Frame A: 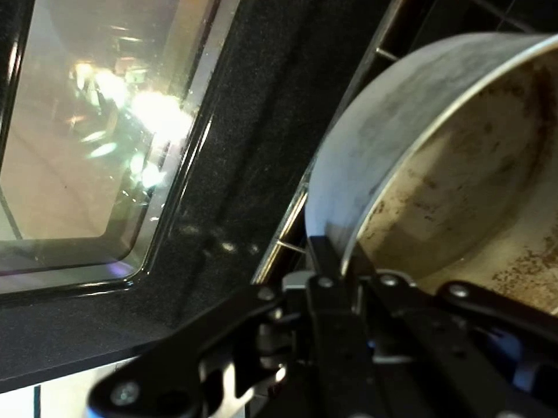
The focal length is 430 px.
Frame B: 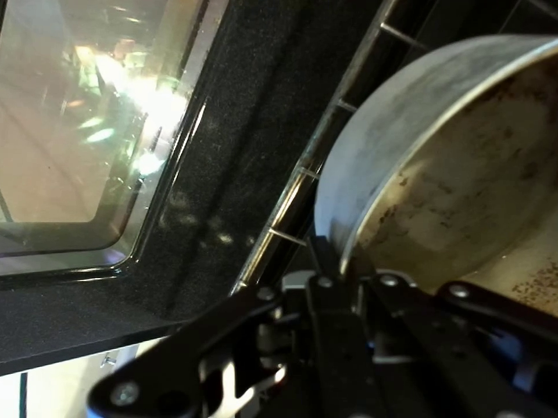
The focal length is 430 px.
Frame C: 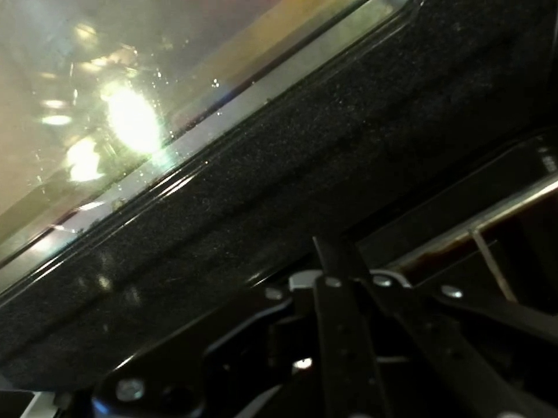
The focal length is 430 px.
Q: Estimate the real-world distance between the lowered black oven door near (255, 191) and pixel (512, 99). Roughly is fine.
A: 9 inches
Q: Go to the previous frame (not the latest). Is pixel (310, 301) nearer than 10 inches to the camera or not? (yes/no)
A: yes
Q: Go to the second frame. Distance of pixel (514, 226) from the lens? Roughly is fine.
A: 9 inches
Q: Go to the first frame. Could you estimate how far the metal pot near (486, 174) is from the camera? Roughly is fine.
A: 9 inches
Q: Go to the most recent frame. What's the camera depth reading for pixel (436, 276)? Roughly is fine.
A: 18 inches
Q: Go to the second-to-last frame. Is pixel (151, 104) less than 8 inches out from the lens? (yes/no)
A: no
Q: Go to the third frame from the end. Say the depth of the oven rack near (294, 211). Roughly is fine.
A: 10 inches
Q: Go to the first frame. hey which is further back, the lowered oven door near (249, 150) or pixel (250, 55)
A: the lowered oven door near (249, 150)
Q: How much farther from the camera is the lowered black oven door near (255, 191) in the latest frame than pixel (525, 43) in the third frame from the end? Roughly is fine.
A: 7 inches
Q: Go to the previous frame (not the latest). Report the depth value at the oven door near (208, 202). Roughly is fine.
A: 15 inches
